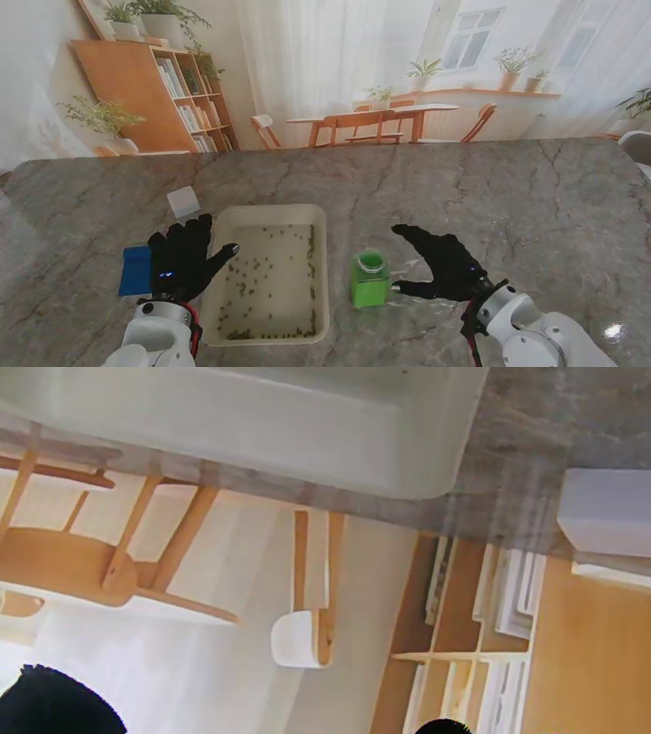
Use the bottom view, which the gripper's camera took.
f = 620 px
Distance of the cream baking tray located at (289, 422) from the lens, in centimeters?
The cream baking tray located at (289, 422) has a depth from the camera of 30.5 centimeters.
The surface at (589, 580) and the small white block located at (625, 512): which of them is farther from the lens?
Comparing the small white block located at (625, 512) and the surface at (589, 580), the more distant object is the surface at (589, 580).
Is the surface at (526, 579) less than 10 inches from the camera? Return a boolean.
false
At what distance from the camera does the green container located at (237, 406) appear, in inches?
The range from the camera to the green container located at (237, 406) is 12.1 inches.
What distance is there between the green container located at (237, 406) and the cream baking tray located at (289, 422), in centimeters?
The vector from the green container located at (237, 406) to the cream baking tray located at (289, 422) has a length of 2.6 centimeters.
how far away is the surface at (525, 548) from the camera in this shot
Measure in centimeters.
The surface at (525, 548) lies at roughly 50.8 centimeters from the camera.
